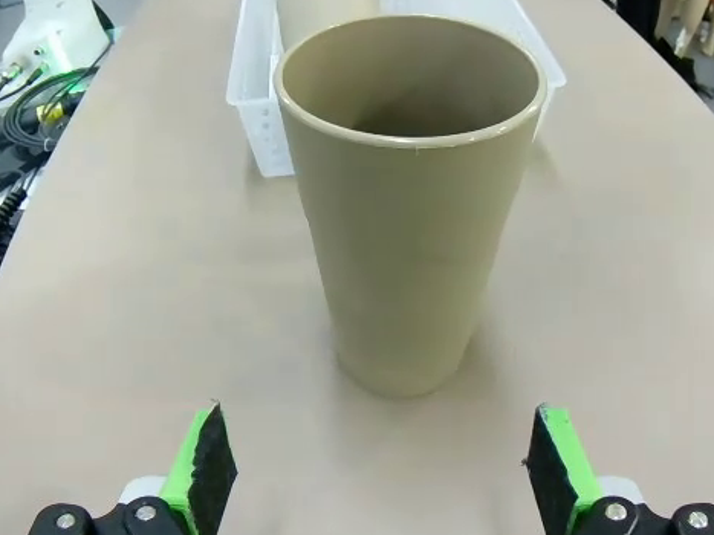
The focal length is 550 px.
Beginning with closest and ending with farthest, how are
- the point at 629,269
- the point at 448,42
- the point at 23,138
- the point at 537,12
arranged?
the point at 448,42 → the point at 629,269 → the point at 537,12 → the point at 23,138

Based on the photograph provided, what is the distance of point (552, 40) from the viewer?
511 mm

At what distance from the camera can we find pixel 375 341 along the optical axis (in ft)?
0.746

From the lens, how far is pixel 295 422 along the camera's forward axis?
0.260m

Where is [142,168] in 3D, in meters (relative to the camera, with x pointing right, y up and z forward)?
(-0.162, 0.074, 0.396)

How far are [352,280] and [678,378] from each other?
19.2 centimetres

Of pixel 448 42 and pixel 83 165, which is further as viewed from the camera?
pixel 83 165

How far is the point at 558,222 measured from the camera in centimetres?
33.9

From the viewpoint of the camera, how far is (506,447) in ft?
0.803

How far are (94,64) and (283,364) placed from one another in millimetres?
713

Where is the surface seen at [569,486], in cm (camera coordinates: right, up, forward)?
(4.2, -4.4, 9.9)

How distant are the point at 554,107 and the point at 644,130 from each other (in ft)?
0.258

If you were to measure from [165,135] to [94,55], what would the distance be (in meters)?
0.522

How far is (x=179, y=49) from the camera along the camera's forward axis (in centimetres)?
53.1

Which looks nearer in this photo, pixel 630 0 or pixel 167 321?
pixel 167 321

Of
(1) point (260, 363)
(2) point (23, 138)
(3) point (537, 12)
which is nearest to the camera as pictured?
(1) point (260, 363)

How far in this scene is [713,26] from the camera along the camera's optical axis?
2207mm

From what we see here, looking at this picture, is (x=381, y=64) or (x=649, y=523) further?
(x=381, y=64)

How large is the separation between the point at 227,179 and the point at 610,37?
1.418 feet

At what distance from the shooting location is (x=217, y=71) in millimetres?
492

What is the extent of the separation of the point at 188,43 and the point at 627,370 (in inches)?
20.20

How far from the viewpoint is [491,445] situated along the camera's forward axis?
24.7 centimetres

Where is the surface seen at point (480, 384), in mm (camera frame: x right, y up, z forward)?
(61, -58, 268)
